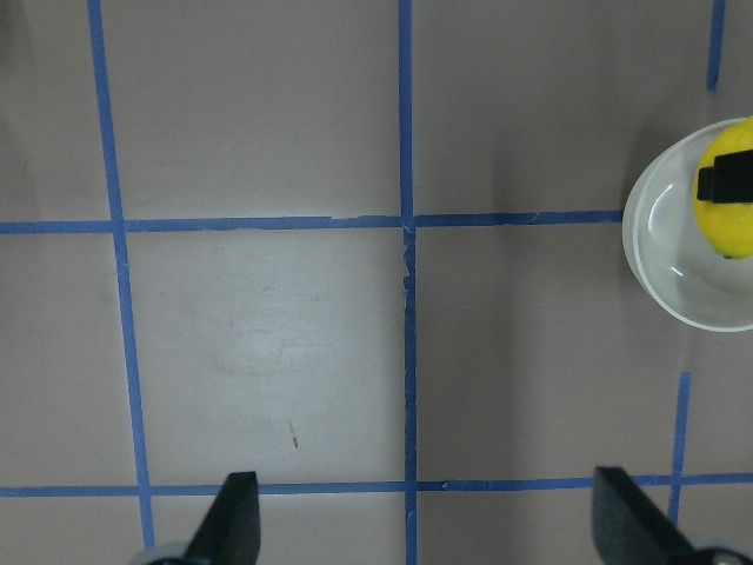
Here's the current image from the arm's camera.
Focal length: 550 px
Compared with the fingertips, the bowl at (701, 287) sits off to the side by 25.7 centimetres to the right.
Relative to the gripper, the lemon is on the right.
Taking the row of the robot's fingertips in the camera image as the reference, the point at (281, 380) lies above it.
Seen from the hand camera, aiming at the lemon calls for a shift up.
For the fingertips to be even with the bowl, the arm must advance 30.6 centimetres.
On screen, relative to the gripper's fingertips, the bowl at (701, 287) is higher.
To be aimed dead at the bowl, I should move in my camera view up.
